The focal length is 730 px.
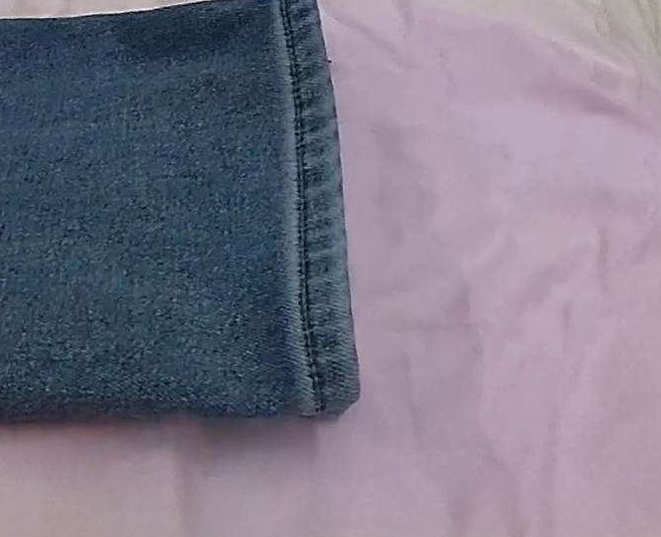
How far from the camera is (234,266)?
23.7 cm

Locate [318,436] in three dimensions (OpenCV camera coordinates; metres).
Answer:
(-0.003, 0.049, 0.215)

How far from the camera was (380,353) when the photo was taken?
239 mm

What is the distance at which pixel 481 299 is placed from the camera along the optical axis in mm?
261

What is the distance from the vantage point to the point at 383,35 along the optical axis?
329 mm

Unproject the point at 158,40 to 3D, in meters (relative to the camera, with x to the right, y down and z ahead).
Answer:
(-0.070, -0.097, 0.295)

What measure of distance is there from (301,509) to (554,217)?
0.161 m

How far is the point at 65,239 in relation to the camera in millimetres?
235

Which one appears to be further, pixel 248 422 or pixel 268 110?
pixel 268 110

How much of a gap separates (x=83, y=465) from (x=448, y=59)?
0.235 m

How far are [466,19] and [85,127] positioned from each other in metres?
0.186

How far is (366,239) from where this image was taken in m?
0.268

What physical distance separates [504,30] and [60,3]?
0.697ft

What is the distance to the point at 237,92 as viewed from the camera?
281 mm

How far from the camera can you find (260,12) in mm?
297

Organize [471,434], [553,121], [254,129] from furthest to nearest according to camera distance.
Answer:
[553,121], [254,129], [471,434]

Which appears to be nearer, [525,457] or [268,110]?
[525,457]

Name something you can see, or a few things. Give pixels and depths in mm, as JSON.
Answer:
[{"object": "bedspread", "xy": [509, 318], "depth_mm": 258}]
